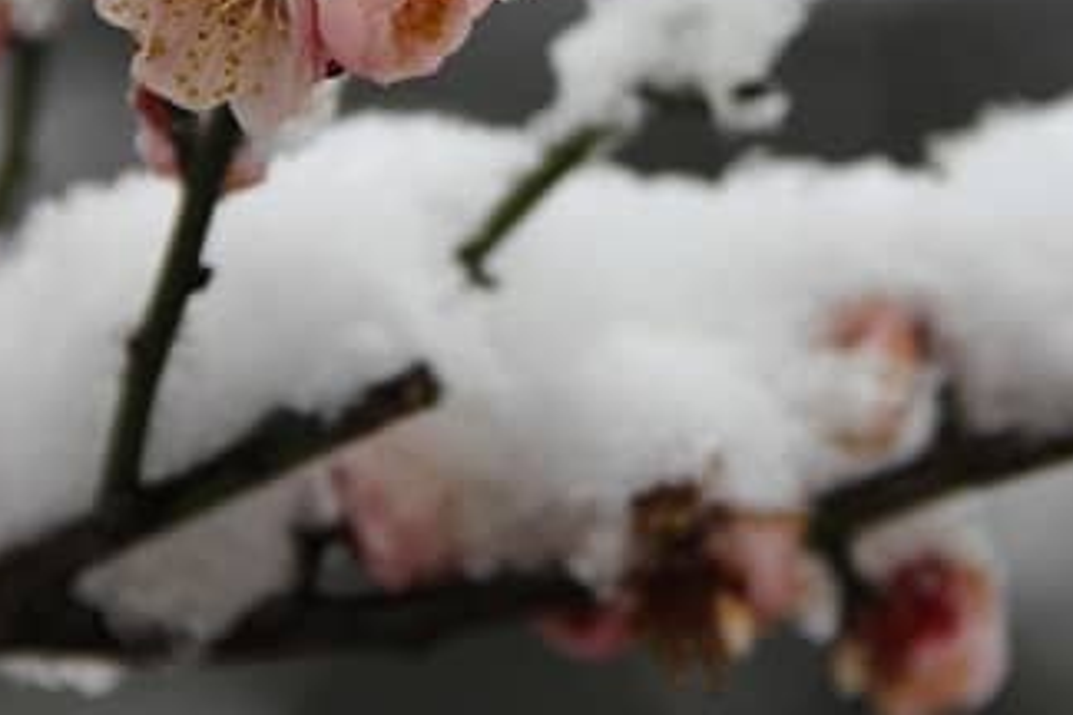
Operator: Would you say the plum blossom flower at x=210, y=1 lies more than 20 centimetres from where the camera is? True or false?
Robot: True.
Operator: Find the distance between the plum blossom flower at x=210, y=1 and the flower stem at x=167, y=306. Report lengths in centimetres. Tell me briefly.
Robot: Roughly 5.7 centimetres in a straight line.
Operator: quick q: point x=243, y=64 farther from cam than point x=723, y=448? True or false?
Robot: False.
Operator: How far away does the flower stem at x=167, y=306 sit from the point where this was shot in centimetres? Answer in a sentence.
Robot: That's 40.9 centimetres.
